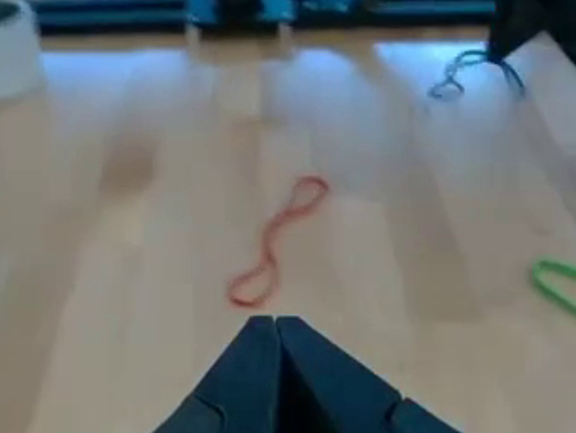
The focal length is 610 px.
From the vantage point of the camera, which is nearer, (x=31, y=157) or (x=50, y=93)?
(x=31, y=157)

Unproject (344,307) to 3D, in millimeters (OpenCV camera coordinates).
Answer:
(37, 61, 421)

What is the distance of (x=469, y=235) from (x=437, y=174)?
0.242 feet

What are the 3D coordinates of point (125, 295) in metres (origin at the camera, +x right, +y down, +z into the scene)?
(-0.114, 0.056, 0.416)

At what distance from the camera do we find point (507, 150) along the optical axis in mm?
570

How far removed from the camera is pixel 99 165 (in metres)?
0.527

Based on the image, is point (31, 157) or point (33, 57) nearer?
point (31, 157)

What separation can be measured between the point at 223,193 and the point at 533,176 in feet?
0.842

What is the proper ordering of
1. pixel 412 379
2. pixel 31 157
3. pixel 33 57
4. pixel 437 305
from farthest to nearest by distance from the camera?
pixel 33 57
pixel 31 157
pixel 437 305
pixel 412 379

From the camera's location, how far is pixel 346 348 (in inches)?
15.55

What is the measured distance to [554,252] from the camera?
47.3 centimetres

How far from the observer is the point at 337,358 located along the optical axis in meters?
0.088

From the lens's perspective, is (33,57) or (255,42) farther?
(255,42)

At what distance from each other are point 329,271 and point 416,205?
0.105m

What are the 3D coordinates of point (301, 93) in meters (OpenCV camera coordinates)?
(0.011, -0.123, 0.630)

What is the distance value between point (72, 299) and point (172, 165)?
0.166 m

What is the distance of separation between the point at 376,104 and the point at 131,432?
0.403m

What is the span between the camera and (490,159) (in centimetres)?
55.6

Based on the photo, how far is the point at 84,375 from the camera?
1.199ft

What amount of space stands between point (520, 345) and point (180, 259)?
23.3 cm

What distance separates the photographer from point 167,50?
2.285 ft

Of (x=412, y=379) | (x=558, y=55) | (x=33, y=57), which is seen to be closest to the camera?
(x=412, y=379)

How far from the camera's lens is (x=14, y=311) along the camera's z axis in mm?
399
